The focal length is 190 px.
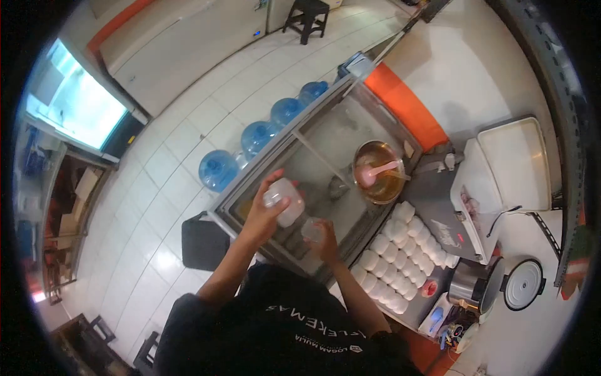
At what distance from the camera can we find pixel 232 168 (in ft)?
4.22

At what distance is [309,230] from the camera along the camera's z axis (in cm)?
65.8

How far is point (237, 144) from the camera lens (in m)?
1.47

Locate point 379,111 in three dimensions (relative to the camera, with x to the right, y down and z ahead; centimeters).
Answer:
(36.7, -39.0, 85.9)

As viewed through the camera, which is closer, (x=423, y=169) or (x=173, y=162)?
(x=423, y=169)

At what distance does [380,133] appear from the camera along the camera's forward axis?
0.96 meters

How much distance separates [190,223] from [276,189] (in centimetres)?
82.8

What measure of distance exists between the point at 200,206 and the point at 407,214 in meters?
1.38

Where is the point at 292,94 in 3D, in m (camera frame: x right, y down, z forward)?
(-0.132, -0.887, 1.644)

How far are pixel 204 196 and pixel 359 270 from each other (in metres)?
1.20

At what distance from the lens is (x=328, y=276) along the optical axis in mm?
736

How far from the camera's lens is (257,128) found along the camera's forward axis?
1079mm

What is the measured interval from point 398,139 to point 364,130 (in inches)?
7.60

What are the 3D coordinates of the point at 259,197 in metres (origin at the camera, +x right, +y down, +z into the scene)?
(-0.092, 0.017, 0.371)

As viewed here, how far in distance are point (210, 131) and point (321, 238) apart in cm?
134.8

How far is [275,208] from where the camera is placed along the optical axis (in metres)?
0.34

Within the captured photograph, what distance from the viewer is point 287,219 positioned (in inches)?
14.43

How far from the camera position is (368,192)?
2.570 ft

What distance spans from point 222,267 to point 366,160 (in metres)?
0.67
